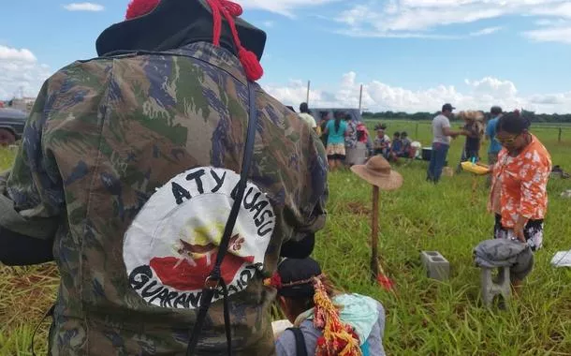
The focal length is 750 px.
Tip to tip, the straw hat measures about 0.33 metres.
